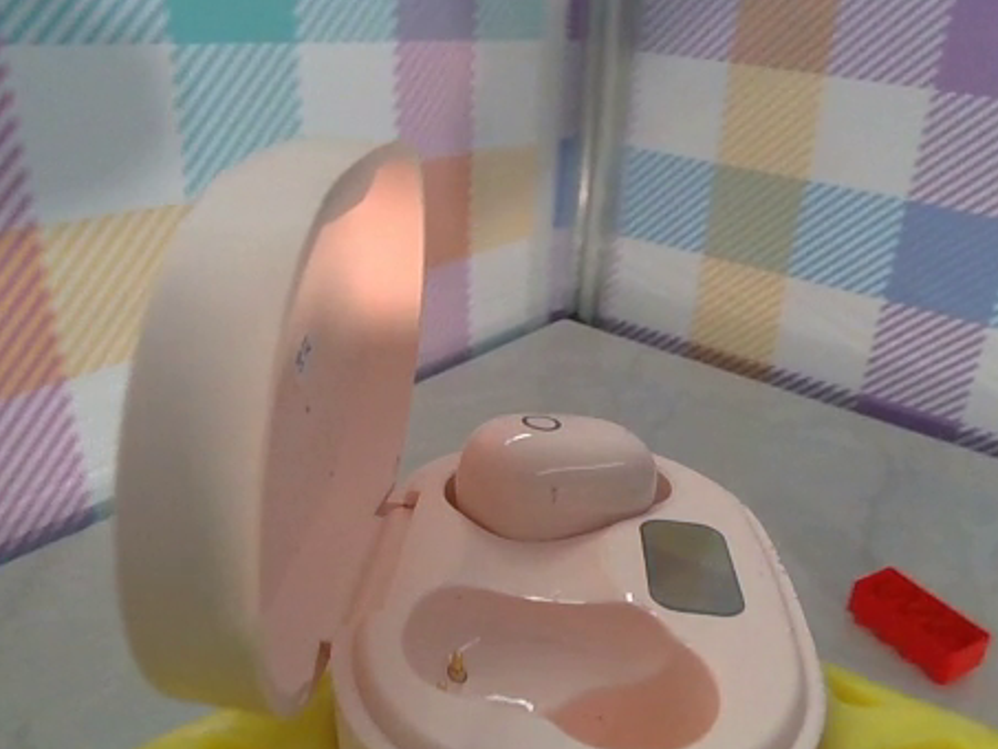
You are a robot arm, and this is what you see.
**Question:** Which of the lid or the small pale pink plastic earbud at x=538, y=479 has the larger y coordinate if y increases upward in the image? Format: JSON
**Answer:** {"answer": "the lid"}

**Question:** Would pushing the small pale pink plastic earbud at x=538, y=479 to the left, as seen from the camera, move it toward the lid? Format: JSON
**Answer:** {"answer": "yes"}

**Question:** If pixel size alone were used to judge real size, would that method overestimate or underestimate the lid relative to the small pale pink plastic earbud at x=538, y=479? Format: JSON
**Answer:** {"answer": "overestimate"}

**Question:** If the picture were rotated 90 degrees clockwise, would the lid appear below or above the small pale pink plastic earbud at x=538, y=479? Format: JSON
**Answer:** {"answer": "above"}

